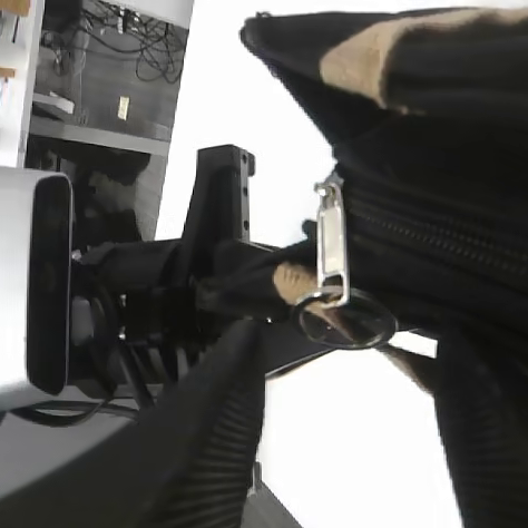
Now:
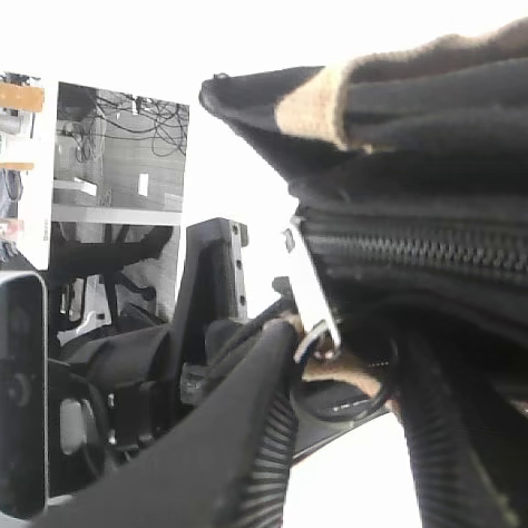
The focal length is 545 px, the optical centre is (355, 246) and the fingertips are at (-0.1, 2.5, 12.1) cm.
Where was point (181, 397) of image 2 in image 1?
[195, 302]
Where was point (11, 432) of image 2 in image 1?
[41, 312]
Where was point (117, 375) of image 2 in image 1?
[128, 279]
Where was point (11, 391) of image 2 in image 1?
[41, 277]
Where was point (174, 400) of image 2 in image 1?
[186, 305]
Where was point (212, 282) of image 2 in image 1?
[220, 204]
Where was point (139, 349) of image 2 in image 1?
[149, 257]
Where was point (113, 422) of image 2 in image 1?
[122, 320]
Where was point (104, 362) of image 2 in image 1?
[112, 266]
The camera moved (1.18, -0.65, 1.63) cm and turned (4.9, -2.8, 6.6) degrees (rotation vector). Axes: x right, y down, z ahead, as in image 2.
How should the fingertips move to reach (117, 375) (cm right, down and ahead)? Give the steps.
Same point in image 1: (128, 279)
Lens distortion: small
Without the rotation = (128, 279) rotated by (-4.9, 2.8, -6.6) degrees = (164, 349)
Shift in x = 164 − 117 = 47 px
Pixels from centre = 164 − 355 = -191 px
Depth = (focal length × move right − pixels from centre × move ahead) ÷ shift = (545 × 1.18 − (-191) × 1.63) ÷ 47 = (643.1 − (-311.33)) ÷ 47 = 954.43 ÷ 47 = 20.3 cm
Right of the camera = (x − centre x) × depth ÷ focal length = (117 − 355) × 20.3 ÷ 545 = -8.9 cm
Down from the camera = (y − centre y) × depth ÷ focal length = (375 − 246) × 20.3 ÷ 545 = 4.8 cm
Offset = (right, down, depth) − fingertips = (-8.9, 4.8, 20.3) − (-0.1, 2.5, 12.1) = (-8.8, 2.3, 8.2) cm
Would closing now pinch that exact spot? no
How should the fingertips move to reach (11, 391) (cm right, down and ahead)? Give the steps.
Same point in image 1: (41, 277)
Lens distortion: small
Without the rotation = (41, 277) rotated by (-4.9, 2.8, -6.6) degrees = (80, 357)
Shift in x = 80 − 11 = 69 px
Pixels from centre = 80 − 355 = -275 px
Depth = (focal length × move right − pixels from centre × move ahead) ÷ shift = (545 × 1.18 − (-275) × 1.63) ÷ 69 = (643.1 − (-448.25)) ÷ 69 = 1091.35 ÷ 69 = 15.8 cm
Right of the camera = (x − centre x) × depth ÷ focal length = (11 − 355) × 15.8 ÷ 545 = -10.0 cm
Down from the camera = (y − centre y) × depth ÷ focal length = (391 − 246) × 15.8 ÷ 545 = 4.2 cm
Offset = (right, down, depth) − fingertips = (-10.0, 4.2, 15.8) − (-0.1, 2.5, 12.1) = (-9.9, 1.7, 3.7) cm
Would closing now pinch that exact spot? no
